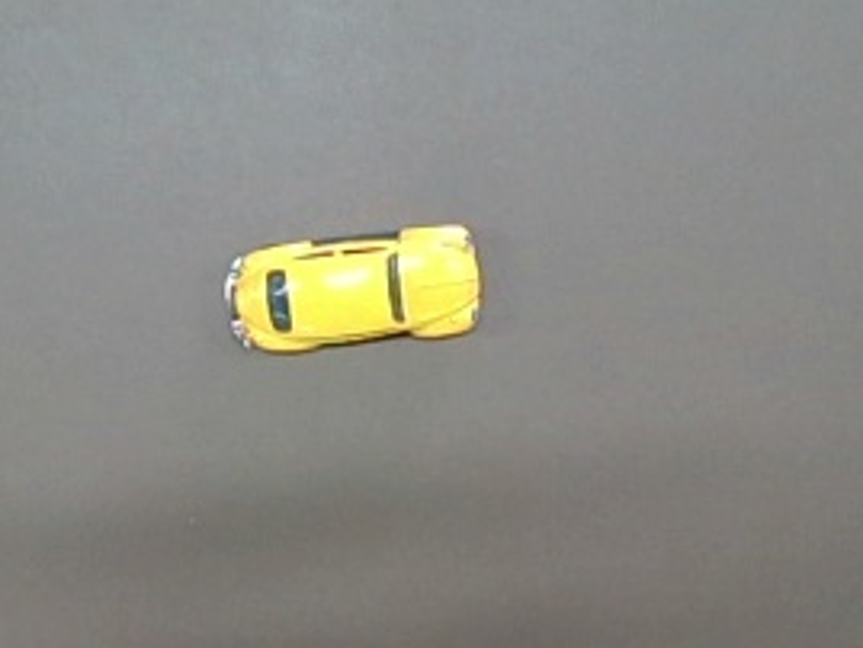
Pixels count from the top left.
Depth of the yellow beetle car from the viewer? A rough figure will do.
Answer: 52 cm
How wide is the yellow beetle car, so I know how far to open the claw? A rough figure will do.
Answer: 4 cm
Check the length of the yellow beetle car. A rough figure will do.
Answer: 11 cm
